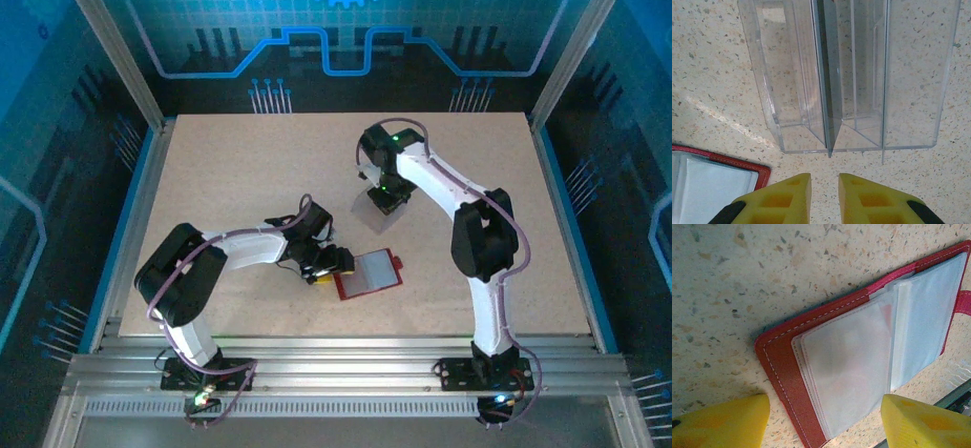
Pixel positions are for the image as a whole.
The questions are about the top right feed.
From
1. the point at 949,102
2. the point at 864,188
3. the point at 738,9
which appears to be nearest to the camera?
the point at 864,188

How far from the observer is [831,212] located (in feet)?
0.720

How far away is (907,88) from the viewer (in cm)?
16.6

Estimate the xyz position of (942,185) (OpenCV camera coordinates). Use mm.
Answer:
(147, 88, 221)

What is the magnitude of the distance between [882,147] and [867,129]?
1.18 inches

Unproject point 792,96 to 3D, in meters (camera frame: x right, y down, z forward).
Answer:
(-0.025, -0.015, 0.158)

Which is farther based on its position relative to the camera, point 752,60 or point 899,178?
point 899,178

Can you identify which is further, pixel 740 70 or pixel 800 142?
pixel 800 142

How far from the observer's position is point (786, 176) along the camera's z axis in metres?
0.191

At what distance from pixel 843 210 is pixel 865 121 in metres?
0.108

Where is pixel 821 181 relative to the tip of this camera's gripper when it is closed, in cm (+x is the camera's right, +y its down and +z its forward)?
(-0.2, 3.9, 10.6)

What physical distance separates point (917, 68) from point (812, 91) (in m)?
0.094

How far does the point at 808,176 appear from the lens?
8.4 cm

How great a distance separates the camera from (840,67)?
0.500 feet

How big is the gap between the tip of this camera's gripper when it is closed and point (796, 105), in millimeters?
84

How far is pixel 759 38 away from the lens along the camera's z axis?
138 millimetres

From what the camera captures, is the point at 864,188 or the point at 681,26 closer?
the point at 864,188

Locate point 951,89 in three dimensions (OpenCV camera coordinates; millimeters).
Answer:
(123, -23, 172)

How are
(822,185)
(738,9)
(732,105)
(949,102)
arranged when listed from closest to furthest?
(738,9) → (732,105) → (949,102) → (822,185)

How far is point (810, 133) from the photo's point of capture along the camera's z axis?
17.4 cm

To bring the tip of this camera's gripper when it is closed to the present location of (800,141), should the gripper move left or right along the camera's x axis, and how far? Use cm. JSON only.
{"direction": "left", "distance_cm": 2.2}

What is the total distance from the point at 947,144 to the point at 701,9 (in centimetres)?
25.4

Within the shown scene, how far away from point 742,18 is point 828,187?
0.180 m

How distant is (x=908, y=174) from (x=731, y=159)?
0.191 m

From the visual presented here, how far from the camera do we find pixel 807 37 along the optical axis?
141 mm

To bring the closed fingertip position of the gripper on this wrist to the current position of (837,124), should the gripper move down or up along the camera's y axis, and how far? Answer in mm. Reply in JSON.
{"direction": "up", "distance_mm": 24}

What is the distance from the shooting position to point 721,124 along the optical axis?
0.162 metres
